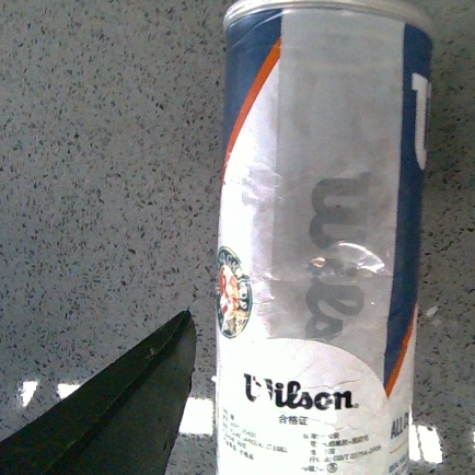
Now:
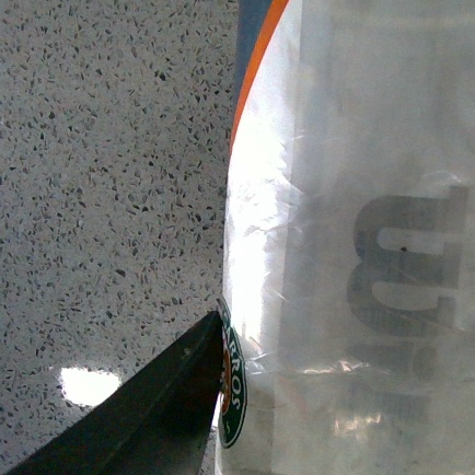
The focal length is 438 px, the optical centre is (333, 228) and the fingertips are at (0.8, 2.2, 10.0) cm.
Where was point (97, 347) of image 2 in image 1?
[114, 308]
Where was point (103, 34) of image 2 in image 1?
[115, 76]
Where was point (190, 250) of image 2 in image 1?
[185, 231]
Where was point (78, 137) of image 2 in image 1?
[97, 151]
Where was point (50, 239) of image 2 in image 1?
[76, 228]
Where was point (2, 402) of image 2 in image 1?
[38, 356]
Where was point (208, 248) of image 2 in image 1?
[198, 230]
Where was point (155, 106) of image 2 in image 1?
[156, 128]
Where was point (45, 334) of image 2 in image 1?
[72, 301]
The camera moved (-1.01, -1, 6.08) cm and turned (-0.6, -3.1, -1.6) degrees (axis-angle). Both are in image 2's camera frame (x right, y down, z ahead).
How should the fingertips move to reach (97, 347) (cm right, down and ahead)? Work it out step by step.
In image 1: (114, 308)
Lens distortion: small
Corrected for the turn = (114, 308) rotated by (0.6, 3.1, 1.6) degrees = (141, 296)
Parallax in y = 296 − 347 = -51 px
Pixels from centre = 296 − 228 = 68 px
Depth = (focal length × move down − pixels from centre × move ahead) ÷ parallax = (438 × (-1) − 68 × 6.08) ÷ (-51) = (-438 − 413.44) ÷ (-51) = -851.44 ÷ (-51) = 16.7 cm
Right of the camera = (x − centre x) × depth ÷ focal length = (97 − 333) × 16.7 ÷ 438 = -9.0 cm
Down from the camera = (y − centre y) × depth ÷ focal length = (347 − 228) × 16.7 ÷ 438 = 4.5 cm
From the fingertips = (right, down, depth) − fingertips = (-9.0, 4.5, 16.7) − (0.8, 2.2, 10.0) = (-9.8, 2.3, 6.7) cm
Between the fingers? no
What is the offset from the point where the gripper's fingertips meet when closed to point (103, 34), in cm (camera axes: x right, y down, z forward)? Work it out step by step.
In image 1: (115, 76)
Lens distortion: small
Corrected for the turn = (115, 76) rotated by (0.6, 3.1, 1.6) degrees = (147, 69)
Parallax in x = 147 − 103 = 44 px
Pixels from centre = 147 − 333 = -186 px
Depth = (focal length × move right − pixels from centre × move ahead) ÷ parallax = (438 × (-1.01) − (-186) × 6.08) ÷ 44 = (-442.38 − (-1130.88)) ÷ 44 = 688.5 ÷ 44 = 15.6 cm
Right of the camera = (x − centre x) × depth ÷ focal length = (103 − 333) × 15.6 ÷ 438 = -8.2 cm
Down from the camera = (y − centre y) × depth ÷ focal length = (34 − 228) × 15.6 ÷ 438 = -6.9 cm
From the fingertips = (right, down, depth) − fingertips = (-8.2, -6.9, 15.6) − (0.8, 2.2, 10.0) = (-9.0, -9.1, 5.6) cm
Between the fingers? no
